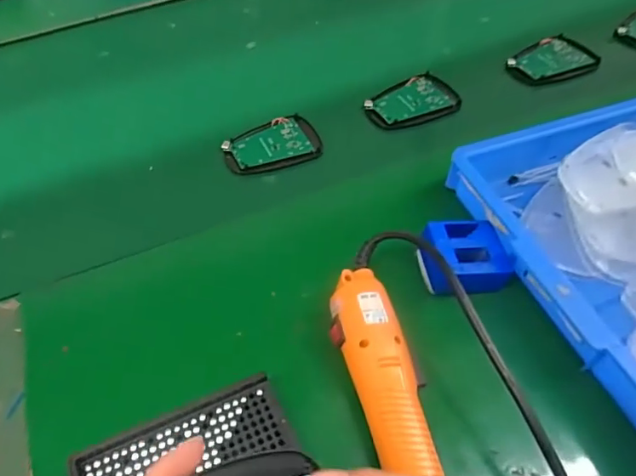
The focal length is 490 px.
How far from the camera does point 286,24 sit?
640 mm

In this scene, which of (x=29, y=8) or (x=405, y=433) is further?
(x=29, y=8)

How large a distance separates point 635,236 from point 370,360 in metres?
0.232

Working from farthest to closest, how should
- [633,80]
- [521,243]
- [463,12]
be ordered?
[463,12] → [633,80] → [521,243]

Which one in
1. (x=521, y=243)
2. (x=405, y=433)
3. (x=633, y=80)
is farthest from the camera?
(x=633, y=80)

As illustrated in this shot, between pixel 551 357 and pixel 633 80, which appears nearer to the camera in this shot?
pixel 551 357

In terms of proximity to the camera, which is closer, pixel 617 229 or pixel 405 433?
pixel 405 433

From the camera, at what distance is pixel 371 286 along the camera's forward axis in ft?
1.194

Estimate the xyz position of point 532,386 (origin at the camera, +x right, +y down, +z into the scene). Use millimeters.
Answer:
(161, 114, 401)

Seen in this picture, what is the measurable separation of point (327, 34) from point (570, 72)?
28.3cm

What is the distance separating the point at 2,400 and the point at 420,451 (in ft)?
0.960

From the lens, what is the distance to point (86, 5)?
0.680 metres

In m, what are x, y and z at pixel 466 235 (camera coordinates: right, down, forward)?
(0.113, -0.002, 0.403)

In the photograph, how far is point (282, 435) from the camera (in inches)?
12.41

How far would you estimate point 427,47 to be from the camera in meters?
0.612

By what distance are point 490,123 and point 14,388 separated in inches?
21.50

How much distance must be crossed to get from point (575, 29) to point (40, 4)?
2.379ft

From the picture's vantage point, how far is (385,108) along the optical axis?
0.535m

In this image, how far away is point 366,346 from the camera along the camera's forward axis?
13.04 inches

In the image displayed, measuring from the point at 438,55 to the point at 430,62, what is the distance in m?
0.012

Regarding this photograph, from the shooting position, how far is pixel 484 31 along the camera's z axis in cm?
61.8

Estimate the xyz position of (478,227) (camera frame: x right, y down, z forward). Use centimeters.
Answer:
(12.5, -0.8, 41.0)

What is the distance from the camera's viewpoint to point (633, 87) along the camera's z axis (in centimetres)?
56.7
